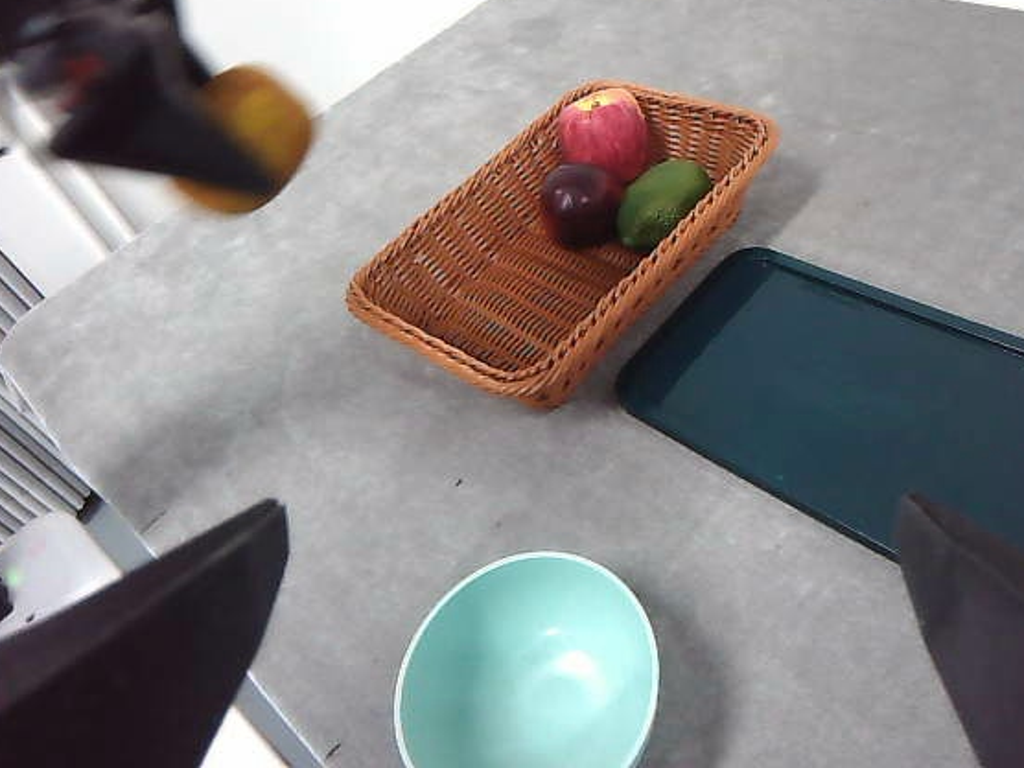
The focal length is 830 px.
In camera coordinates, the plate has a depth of 48.9 cm.
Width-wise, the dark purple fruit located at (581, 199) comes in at 5.3 cm.
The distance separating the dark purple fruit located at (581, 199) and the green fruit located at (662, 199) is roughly 5.8 cm.
